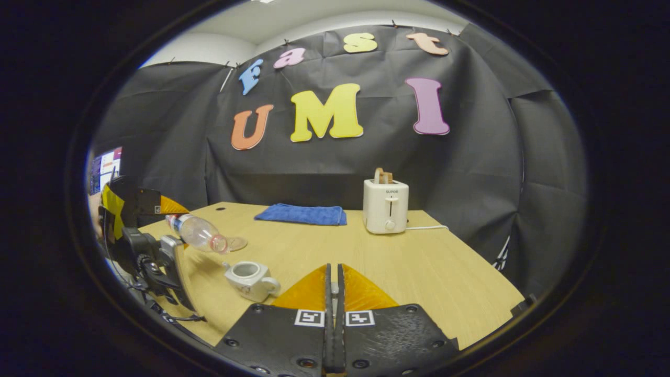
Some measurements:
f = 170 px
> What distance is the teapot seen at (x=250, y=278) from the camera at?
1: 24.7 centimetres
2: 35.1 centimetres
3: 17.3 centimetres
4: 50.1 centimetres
3: 17.3 centimetres
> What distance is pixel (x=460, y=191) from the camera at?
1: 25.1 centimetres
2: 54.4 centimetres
2: 54.4 centimetres
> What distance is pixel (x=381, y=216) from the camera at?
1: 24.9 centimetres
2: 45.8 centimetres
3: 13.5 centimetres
2: 45.8 centimetres
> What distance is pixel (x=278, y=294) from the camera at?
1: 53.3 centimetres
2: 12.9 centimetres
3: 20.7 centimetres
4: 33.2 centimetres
3: 20.7 centimetres
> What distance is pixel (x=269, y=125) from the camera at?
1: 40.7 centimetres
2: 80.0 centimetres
2: 80.0 centimetres
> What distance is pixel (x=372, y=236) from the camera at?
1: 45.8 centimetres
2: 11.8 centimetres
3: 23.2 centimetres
1: 45.8 centimetres
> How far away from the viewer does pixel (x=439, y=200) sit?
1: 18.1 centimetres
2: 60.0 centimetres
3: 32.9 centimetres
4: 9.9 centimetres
2: 60.0 centimetres
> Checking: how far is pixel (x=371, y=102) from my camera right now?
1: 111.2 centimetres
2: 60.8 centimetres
2: 60.8 centimetres
